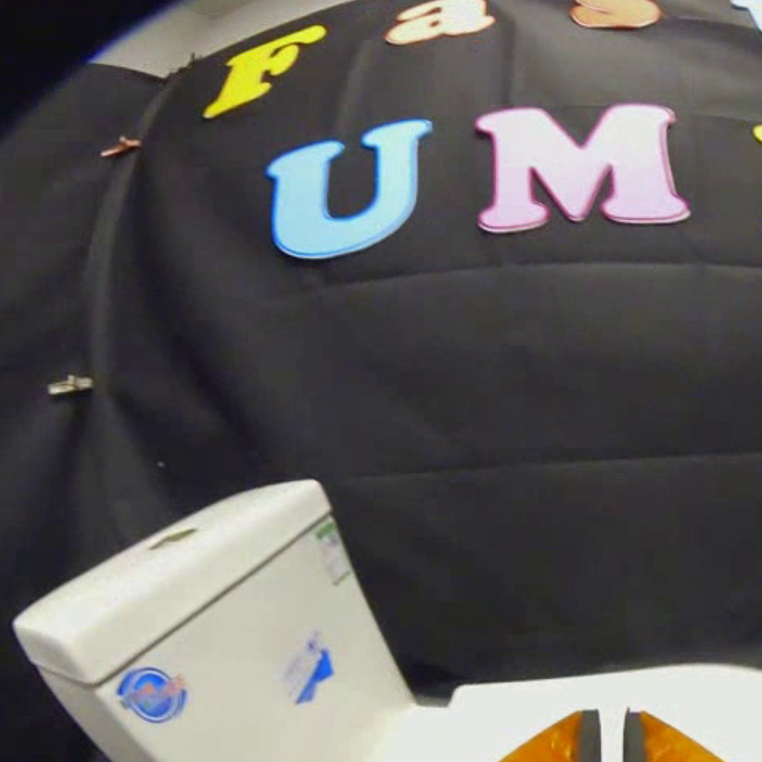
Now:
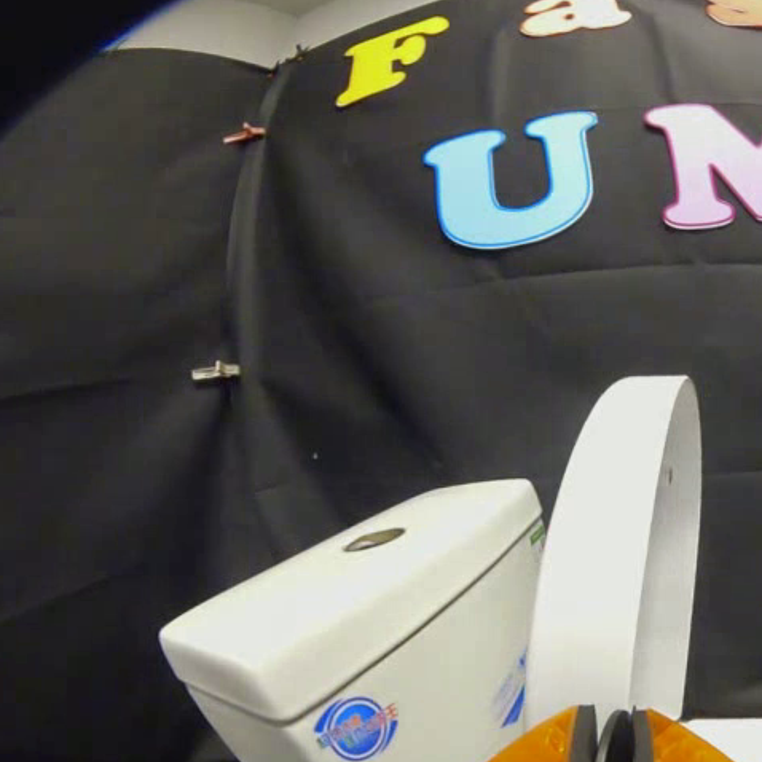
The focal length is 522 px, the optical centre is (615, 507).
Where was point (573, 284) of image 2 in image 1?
[387, 290]
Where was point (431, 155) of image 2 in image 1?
[274, 167]
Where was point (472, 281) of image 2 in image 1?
[297, 290]
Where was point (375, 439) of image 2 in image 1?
[212, 446]
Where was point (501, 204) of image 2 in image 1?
[330, 214]
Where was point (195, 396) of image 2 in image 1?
[52, 410]
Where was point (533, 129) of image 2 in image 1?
[369, 139]
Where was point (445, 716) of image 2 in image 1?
[231, 689]
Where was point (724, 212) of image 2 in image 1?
[538, 214]
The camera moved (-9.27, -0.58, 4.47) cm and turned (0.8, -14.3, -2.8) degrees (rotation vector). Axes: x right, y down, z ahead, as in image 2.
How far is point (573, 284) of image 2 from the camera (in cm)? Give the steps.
In image 1: (387, 290)
Lens distortion: too large to triangulate
Depth ~ 77.3 cm
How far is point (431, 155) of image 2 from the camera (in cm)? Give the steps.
In image 1: (274, 167)
Lens distortion: too large to triangulate
Depth ~ 71.3 cm
